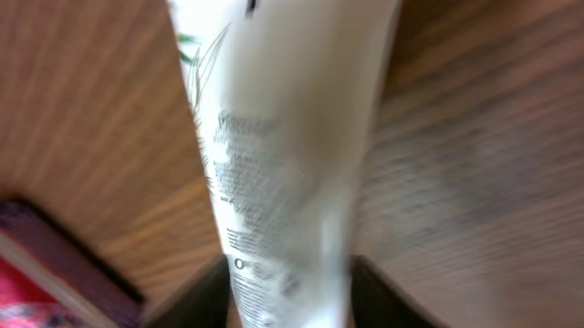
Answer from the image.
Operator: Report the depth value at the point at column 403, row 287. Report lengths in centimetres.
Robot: Roughly 15.2 cm.
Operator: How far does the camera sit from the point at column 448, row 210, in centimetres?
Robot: 12.2 cm.
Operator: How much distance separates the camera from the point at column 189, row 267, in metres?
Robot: Roughly 0.182 m from the viewpoint.
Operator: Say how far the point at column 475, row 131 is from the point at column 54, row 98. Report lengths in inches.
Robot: roughly 6.9 in
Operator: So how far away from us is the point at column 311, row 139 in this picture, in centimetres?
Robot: Maybe 8.9 cm.
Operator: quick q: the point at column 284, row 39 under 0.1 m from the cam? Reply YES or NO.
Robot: YES
